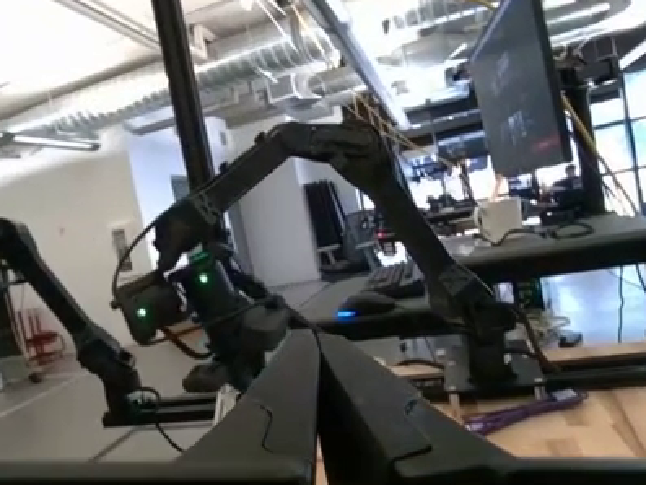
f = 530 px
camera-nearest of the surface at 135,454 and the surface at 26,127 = The surface at 135,454
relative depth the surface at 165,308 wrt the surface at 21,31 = -3.22 metres
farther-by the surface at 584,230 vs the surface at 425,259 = 0.43 metres
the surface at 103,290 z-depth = 5.21 metres
